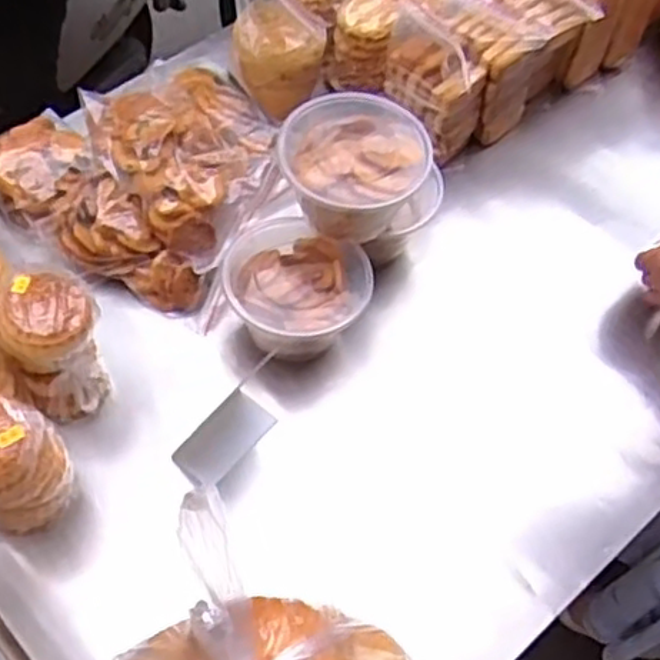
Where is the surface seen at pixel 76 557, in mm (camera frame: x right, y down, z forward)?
(-233, 210, 753)

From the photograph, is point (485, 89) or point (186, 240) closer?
point (186, 240)

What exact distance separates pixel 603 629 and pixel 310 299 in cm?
71.9

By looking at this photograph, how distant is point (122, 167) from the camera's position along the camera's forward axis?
858 mm

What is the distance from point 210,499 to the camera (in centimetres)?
52.7

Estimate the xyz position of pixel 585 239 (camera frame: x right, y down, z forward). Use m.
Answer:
(0.297, -0.105, 1.006)

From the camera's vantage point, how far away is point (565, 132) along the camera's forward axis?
3.480ft

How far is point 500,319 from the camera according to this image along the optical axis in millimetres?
1022

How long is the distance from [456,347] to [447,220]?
174 millimetres

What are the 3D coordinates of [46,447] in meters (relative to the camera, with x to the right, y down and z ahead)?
(-0.231, 0.096, 0.671)

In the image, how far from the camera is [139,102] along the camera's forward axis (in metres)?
0.872

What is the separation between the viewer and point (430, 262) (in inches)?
42.52

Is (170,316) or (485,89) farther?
(485,89)

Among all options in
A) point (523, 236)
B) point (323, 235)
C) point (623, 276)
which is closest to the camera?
point (323, 235)

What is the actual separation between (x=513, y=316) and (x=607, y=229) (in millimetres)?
144

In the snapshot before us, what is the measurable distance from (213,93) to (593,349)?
0.521 metres

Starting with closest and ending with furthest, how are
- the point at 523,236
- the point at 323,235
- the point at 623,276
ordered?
1. the point at 323,235
2. the point at 623,276
3. the point at 523,236

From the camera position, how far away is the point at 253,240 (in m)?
0.898

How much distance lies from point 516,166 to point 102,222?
0.519 m

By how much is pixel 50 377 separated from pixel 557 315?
1.869ft

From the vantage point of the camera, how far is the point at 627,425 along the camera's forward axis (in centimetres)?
89.4

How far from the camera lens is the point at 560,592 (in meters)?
0.766

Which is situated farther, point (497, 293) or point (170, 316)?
point (497, 293)
